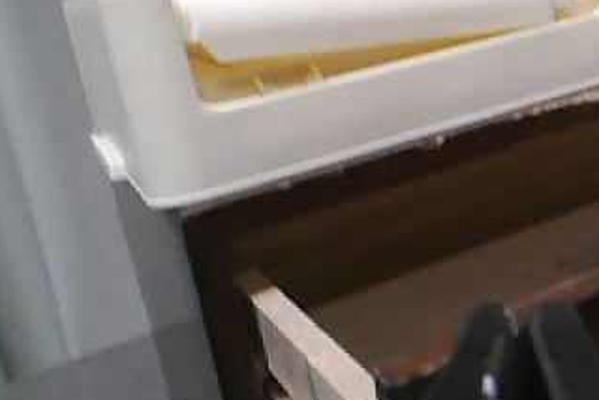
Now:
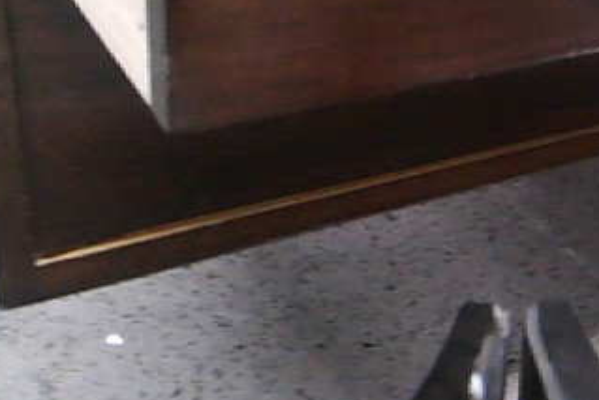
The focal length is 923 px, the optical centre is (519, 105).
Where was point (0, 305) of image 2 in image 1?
out of view
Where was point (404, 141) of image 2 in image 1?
out of view
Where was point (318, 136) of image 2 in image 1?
out of view
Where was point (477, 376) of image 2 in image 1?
on the gripper
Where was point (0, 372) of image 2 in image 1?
out of view
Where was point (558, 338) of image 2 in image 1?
on the gripper
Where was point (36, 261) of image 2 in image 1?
out of view
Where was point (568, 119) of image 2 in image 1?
out of view
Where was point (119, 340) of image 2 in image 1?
out of view
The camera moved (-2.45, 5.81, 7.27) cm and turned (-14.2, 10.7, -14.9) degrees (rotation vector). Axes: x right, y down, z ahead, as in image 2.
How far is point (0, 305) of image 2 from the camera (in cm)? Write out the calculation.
Same point in image 1: out of view, so can't triangulate
Estimated depth ≈ 26.9 cm
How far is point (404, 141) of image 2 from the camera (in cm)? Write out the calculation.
Same point in image 1: out of view, so can't triangulate
Estimated depth ≈ 32.7 cm
